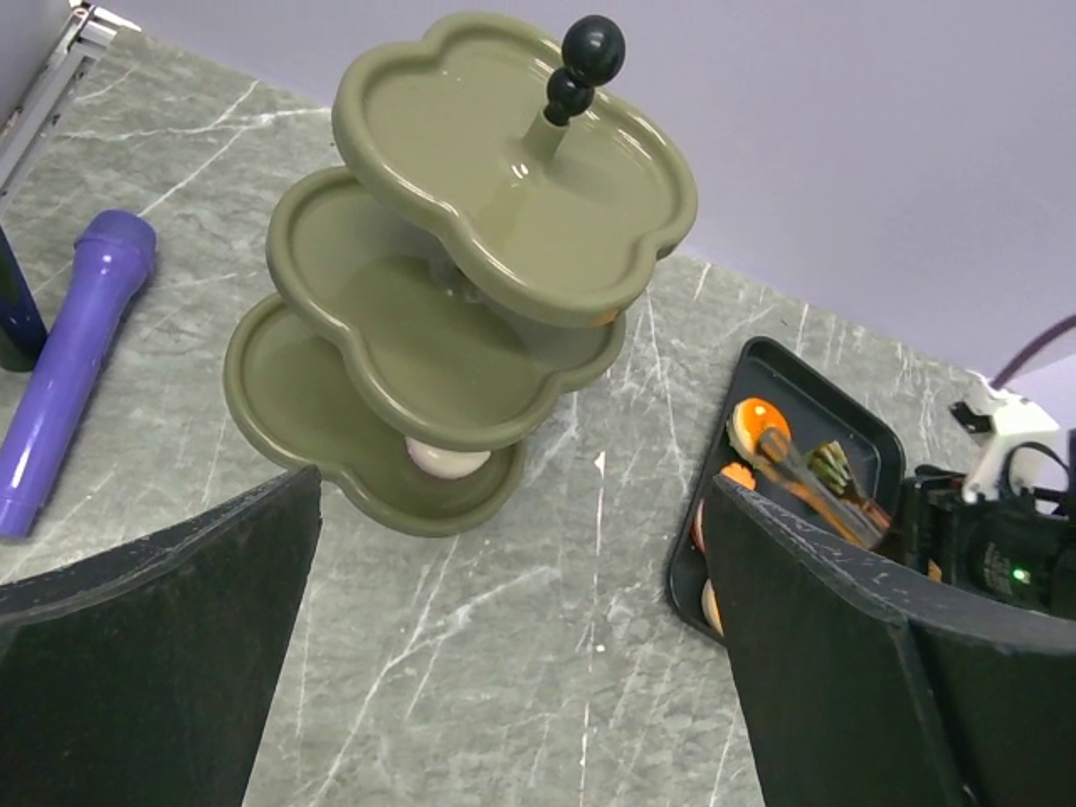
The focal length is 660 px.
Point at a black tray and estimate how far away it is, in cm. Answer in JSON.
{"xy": [819, 411], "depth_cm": 75.9}
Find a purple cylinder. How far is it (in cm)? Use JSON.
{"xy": [118, 244], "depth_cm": 45.6}
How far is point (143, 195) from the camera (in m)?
0.523
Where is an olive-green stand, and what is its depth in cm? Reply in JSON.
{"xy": [458, 150], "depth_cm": 33.2}
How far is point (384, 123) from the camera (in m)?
0.313
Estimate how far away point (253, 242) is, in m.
0.548
